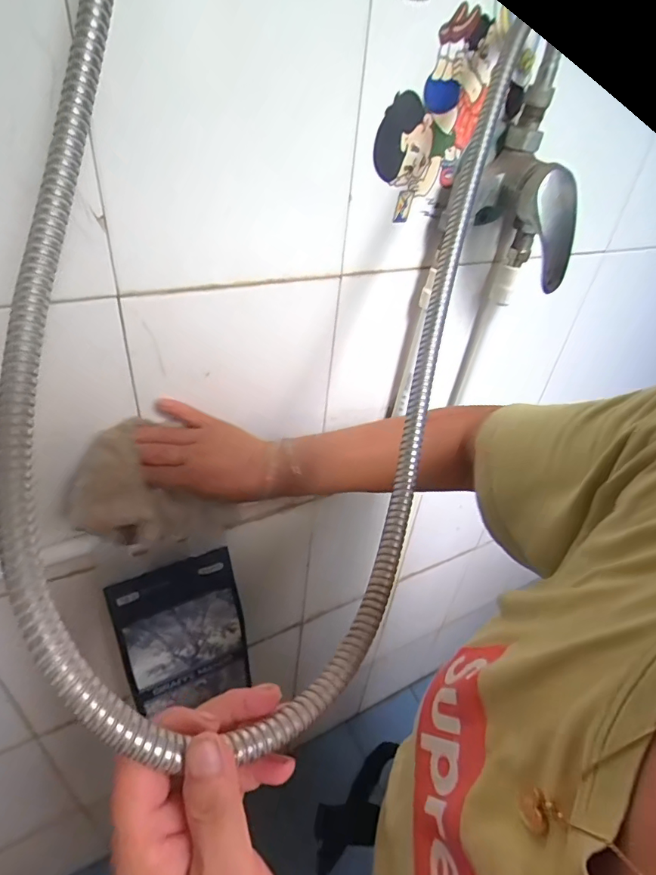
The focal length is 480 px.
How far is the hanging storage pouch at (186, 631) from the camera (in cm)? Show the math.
Edges: (161, 566), (198, 705)
True size ≈ 17.2 cm
Size in the image = √((198 - 161)² + (705 - 566)²) = 144 px
Depth = focal length · true size / size in the image = 480 · 17.2 / 144 = 57.3 cm
